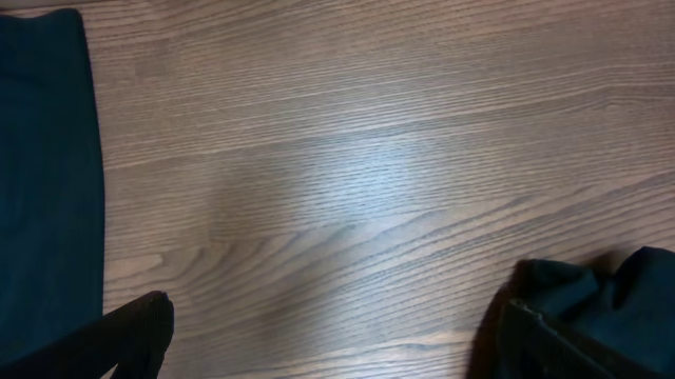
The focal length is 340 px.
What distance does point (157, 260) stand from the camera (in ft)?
1.06

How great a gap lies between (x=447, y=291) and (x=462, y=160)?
133mm

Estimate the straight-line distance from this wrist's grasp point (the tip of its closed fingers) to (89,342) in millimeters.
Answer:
56

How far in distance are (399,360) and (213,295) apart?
0.627 ft

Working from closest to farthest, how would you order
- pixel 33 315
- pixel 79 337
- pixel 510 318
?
pixel 79 337, pixel 510 318, pixel 33 315

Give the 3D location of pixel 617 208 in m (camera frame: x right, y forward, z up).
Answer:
(0.297, 0.361, -0.020)

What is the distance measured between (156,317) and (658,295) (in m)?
0.39

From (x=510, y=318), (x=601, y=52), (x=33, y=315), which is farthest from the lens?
(x=601, y=52)

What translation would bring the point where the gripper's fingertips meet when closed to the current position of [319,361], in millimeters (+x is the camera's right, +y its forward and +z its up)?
(-18, 234, -132)

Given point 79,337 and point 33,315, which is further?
point 33,315

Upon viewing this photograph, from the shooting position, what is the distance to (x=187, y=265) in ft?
1.07

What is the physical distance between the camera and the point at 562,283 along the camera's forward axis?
1.059 ft

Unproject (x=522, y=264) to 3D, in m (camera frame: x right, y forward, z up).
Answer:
(0.189, 0.350, -0.077)

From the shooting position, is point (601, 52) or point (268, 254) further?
point (601, 52)

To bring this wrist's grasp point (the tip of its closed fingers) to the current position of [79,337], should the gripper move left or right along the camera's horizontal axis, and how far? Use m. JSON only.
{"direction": "left", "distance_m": 0.050}

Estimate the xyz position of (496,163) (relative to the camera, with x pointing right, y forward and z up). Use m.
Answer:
(0.163, 0.354, 0.028)

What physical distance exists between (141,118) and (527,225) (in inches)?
15.84

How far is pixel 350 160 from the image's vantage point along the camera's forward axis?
1.127ft

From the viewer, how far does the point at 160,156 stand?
330 millimetres

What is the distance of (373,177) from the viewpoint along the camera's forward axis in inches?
13.55

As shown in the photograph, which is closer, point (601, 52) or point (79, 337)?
point (79, 337)

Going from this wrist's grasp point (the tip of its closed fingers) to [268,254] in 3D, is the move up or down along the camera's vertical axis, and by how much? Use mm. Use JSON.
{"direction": "down", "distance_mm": 28}

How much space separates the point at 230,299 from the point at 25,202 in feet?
0.67

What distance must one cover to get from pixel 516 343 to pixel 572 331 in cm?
1.9

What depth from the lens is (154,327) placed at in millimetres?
87

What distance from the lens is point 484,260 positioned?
34.7 centimetres

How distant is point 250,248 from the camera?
1.086ft
